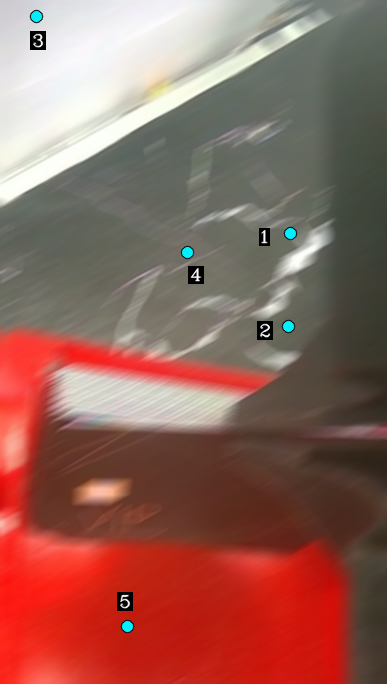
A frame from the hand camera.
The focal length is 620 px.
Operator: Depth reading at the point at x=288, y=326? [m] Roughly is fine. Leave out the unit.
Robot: 0.24
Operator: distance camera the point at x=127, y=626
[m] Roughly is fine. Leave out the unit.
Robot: 0.16
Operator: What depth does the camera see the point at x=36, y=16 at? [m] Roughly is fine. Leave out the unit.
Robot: 0.22
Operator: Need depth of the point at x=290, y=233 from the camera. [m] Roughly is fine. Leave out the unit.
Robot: 0.26
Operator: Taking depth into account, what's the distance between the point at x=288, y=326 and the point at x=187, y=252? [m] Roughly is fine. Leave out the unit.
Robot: 0.05
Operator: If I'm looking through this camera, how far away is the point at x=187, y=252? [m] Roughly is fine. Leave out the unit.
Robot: 0.24
